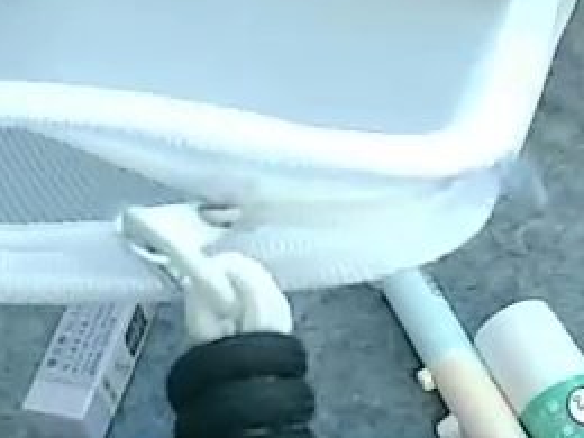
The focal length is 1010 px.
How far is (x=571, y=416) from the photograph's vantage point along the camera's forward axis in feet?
0.682

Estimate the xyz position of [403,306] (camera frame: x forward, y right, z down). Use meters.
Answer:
(0.238, 0.026, 0.021)

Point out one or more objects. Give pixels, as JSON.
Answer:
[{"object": "zip", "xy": [187, 153]}]

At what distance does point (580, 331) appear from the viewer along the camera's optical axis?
24.0 centimetres

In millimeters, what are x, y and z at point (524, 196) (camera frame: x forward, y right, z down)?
(265, 61, -6)

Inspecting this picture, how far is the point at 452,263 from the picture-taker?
10.06 inches

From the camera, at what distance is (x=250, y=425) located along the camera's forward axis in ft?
0.375

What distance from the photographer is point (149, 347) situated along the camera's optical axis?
245 millimetres

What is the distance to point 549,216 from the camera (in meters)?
0.263

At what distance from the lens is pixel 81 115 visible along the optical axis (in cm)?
13.5

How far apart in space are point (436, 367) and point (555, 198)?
66mm

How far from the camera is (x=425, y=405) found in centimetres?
23.0
